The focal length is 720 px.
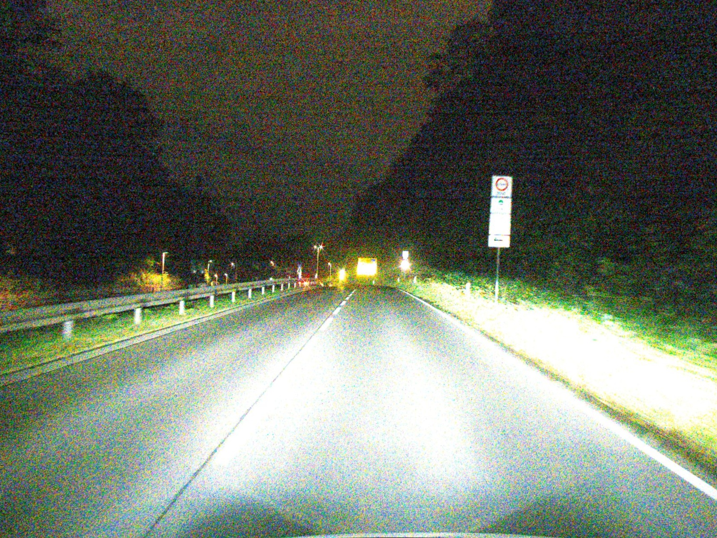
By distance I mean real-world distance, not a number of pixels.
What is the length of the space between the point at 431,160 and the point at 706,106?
53777mm

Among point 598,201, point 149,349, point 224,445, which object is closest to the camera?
point 224,445

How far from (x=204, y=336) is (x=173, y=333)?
110 centimetres

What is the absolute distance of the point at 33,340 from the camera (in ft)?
42.9

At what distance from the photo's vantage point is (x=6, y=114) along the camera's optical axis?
30.9 m

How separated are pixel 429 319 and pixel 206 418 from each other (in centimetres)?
1446

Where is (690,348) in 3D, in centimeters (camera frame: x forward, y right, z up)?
(713, 334, -76)

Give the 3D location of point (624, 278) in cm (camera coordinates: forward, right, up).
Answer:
(954, 357, -12)

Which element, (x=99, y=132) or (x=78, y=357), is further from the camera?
(x=99, y=132)

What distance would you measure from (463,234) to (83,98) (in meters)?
26.9

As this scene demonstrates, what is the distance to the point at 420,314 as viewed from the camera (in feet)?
77.5

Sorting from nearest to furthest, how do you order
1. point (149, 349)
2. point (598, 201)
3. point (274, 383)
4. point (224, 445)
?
point (224, 445) < point (274, 383) < point (149, 349) < point (598, 201)

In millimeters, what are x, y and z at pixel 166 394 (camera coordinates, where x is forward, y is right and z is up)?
(8955, -2343, -1454)

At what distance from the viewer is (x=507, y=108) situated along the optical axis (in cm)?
3562

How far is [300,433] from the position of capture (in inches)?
264

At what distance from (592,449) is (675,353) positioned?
122 centimetres

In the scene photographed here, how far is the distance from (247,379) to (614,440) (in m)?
5.15

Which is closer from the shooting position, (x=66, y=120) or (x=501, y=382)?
(x=501, y=382)

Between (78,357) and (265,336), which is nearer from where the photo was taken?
(78,357)

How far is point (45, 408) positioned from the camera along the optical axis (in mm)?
8115

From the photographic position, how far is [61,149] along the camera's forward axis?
135ft

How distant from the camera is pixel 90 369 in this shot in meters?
11.3

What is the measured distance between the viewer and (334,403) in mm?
8200
